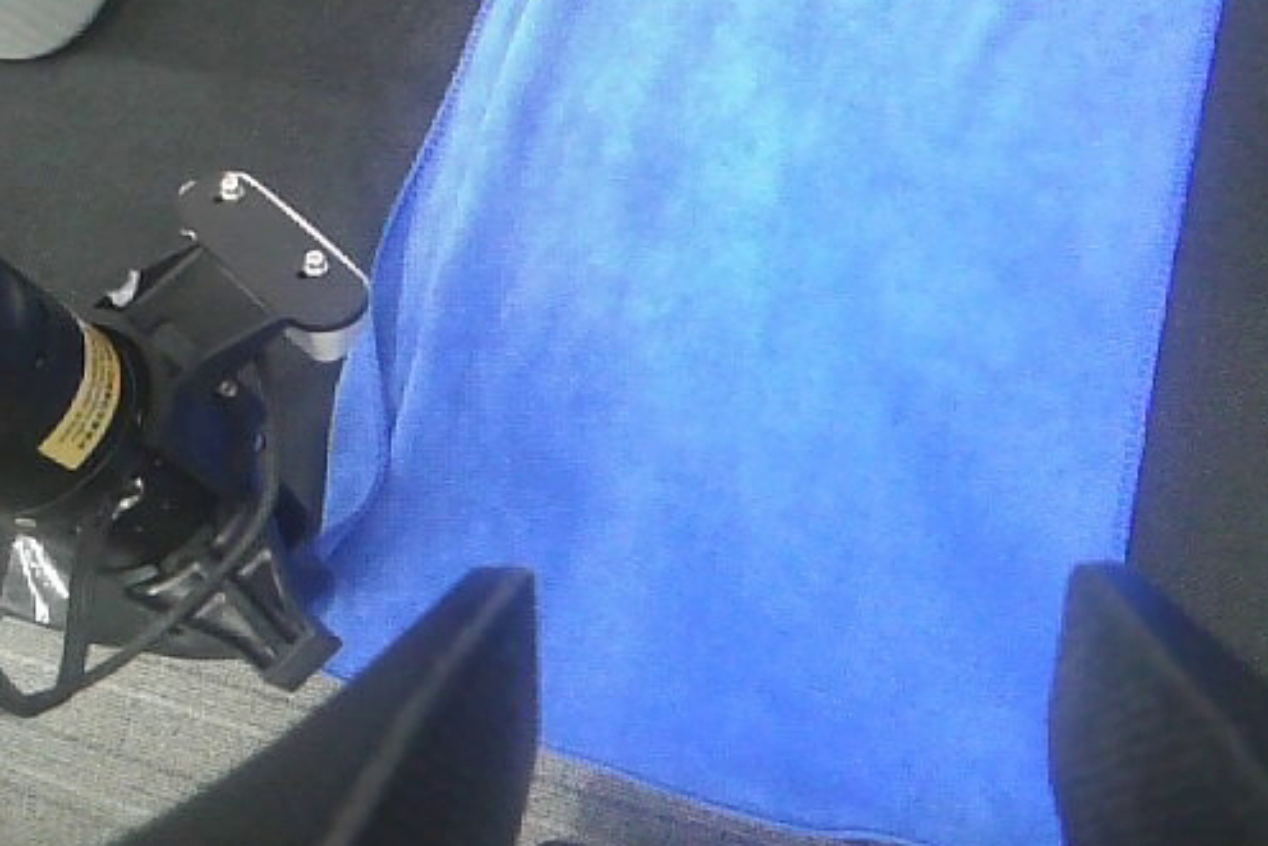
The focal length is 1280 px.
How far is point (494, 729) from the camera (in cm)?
10.6
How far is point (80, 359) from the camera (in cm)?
37.9
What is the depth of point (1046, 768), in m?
0.414
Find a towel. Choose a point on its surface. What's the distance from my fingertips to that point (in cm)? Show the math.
Where the fingertips would meet: pixel (795, 658), depth ≈ 12.0 cm
Towel: pixel (778, 249), depth ≈ 49.0 cm
Ahead = object depth - fingertip depth = 49.0 - 12.0 = 37.0 cm
Right of the fingertips ≈ -0.6 cm
Down from the fingertips ≈ -6.1 cm
Distance = sqrt(ahead^2 + right^2 + down^2) = sqrt(37.0^2 + (-0.6)^2 + (-6.1)^2) = 37.5 cm
